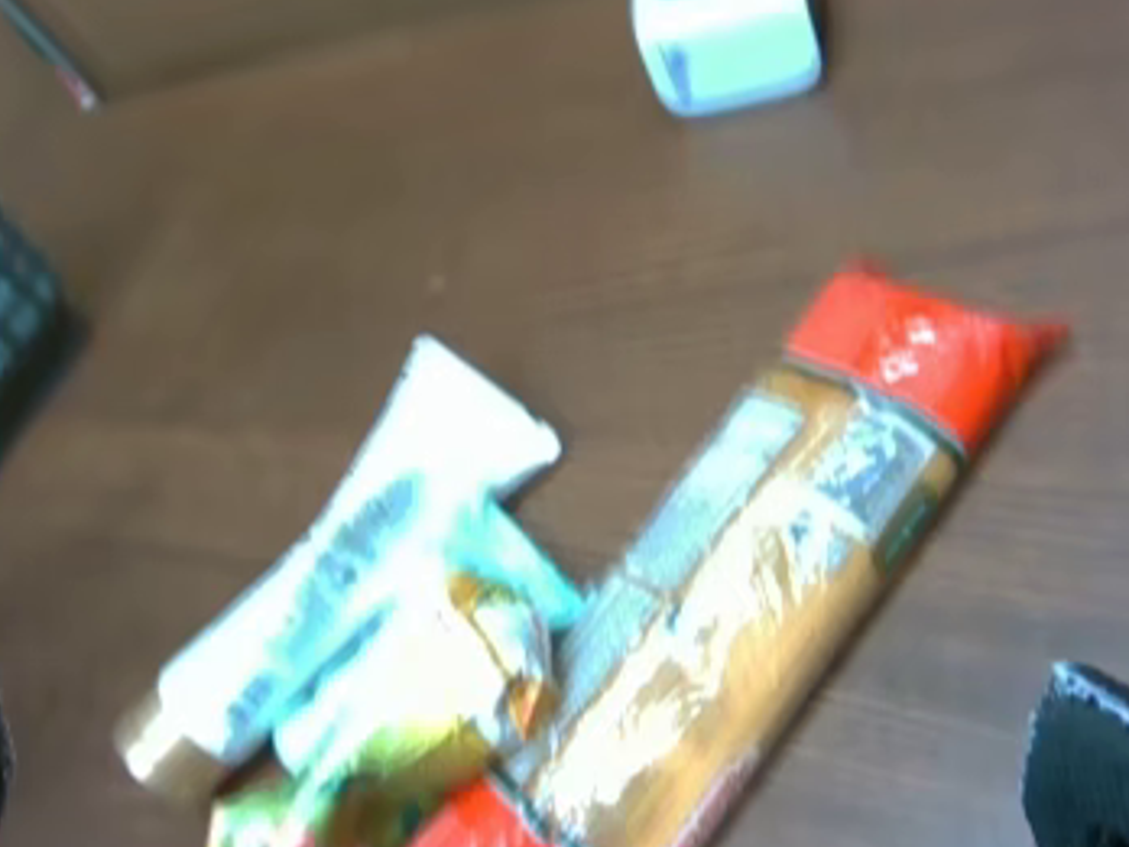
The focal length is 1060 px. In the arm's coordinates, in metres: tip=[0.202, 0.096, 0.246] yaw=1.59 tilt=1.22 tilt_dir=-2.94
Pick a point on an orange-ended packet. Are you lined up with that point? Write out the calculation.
Orange-ended packet: pixel (734, 598)
Going straight down, the gripper lands: below the picture
Gap right in the picture ≈ -0.031 m
Gap up in the picture ≈ 0.132 m
Picture right, in the arm's axes = (cos(yaw), sin(yaw)) = (cos(1.59), sin(1.59)) = (-0.019, 1.000)
Picture up, in the arm's axes = (-sin(yaw), cos(yaw)) = (-1.000, -0.019)
Move = gap right × picture right + gap up × picture up = -0.031 × (-0.019, 1.000) + 0.132 × (-1.000, -0.019) = (-0.131, -0.034) m
Goal = tip + move = (0.202, 0.096) + (-0.131, -0.034) = (0.071, 0.062) m
Length of the move = √((-0.131)² + (-0.034)²) = 0.135 m
Lined up (within 0.02 m)? 0.135 ≥ 0.02, so no
